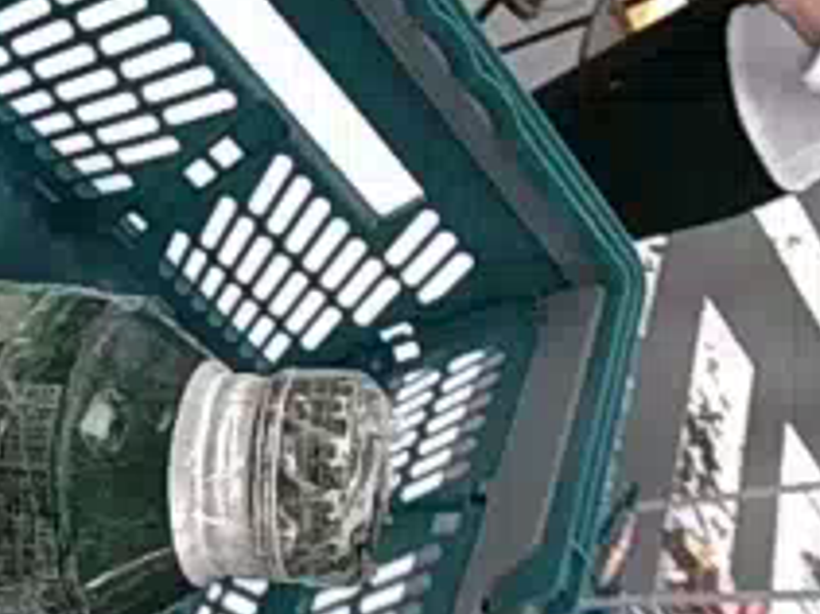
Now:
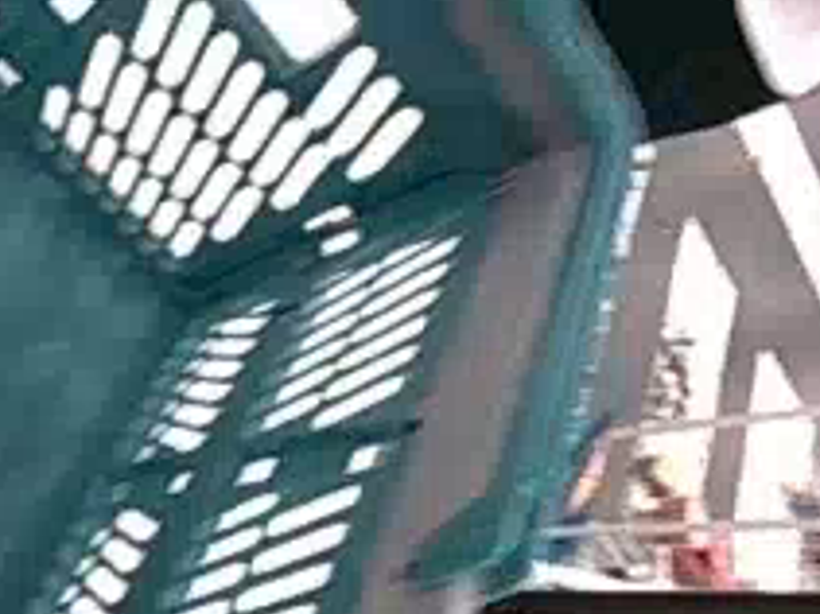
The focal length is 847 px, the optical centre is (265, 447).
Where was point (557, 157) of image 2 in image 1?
[580, 291]
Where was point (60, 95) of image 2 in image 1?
[182, 238]
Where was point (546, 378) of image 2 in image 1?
[582, 462]
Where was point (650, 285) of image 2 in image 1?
[674, 362]
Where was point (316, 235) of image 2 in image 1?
[391, 343]
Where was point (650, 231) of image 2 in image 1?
[671, 310]
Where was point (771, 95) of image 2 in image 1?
[778, 190]
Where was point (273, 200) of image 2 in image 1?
[353, 318]
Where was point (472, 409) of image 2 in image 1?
[527, 485]
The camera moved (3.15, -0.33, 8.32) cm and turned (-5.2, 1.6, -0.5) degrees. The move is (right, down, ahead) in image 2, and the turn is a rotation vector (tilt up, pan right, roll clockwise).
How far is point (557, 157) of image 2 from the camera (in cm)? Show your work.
Match in image 1: (580, 291)
Lens distortion: small
Without the rotation = (580, 291) rotated by (5.2, -1.6, 0.5) degrees = (561, 215)
Disparity in y = 215 - 157 = 58 px
Pixels from centre = 215 - 447 = -232 px
Depth = (focal length * move down - pixels from centre * move ahead) / disparity = (847 * (-0.33) - (-232) * 8.32) / 58 = (-279.51 - (-1930.24)) / 58 = 1650.73 / 58 = 28.5 cm
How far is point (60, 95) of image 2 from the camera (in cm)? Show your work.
Match in image 1: (182, 238)
Lens distortion: small
Without the rotation = (182, 238) rotated by (5.2, -1.6, 0.5) degrees = (158, 153)
Disparity in x = 158 - 60 = 98 px
Pixels from centre = 158 - 265 = -107 px
Depth = (focal length * move right - pixels from centre * move ahead) / disparity = (847 * 3.15 - (-107) * 8.32) / 98 = (2668.05 - (-890.24)) / 98 = 3558.29 / 98 = 36.3 cm
